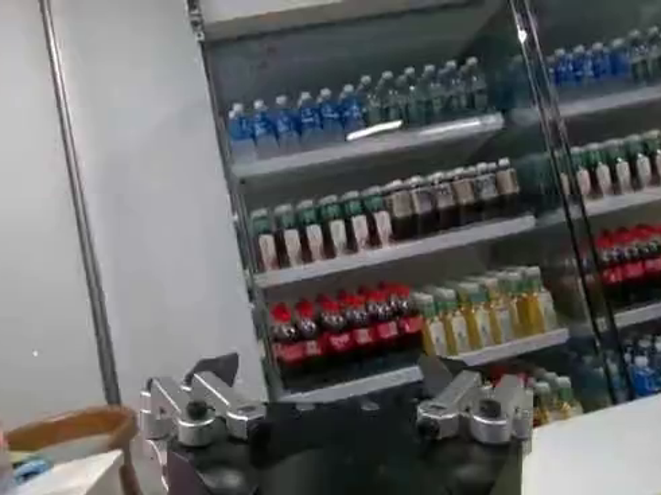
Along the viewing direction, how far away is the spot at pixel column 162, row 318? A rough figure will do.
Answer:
Approx. 176 cm.
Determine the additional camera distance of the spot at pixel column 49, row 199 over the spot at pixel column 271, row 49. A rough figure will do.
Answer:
Approx. 38 cm.
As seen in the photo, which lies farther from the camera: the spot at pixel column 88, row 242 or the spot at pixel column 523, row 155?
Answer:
The spot at pixel column 88, row 242.
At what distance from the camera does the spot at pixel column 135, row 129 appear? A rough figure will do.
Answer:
Approx. 183 cm.
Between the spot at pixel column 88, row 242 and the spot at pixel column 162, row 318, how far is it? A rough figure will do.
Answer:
Approx. 43 cm.
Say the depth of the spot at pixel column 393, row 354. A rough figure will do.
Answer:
Approx. 135 cm.
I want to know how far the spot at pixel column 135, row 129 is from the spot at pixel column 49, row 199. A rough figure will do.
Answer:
Approx. 46 cm.
